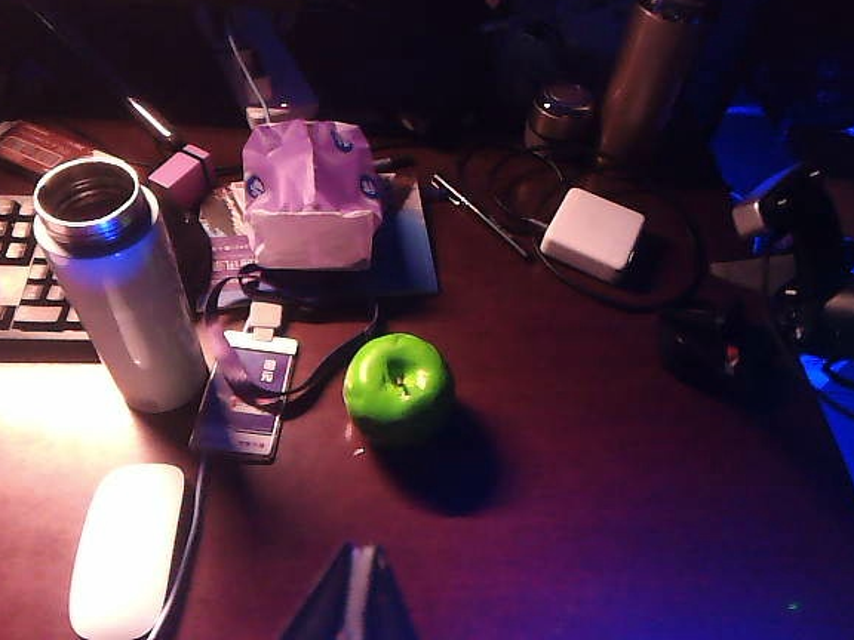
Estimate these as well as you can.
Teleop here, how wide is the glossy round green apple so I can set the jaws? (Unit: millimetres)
76
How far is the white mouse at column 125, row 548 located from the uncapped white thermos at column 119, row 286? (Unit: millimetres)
174
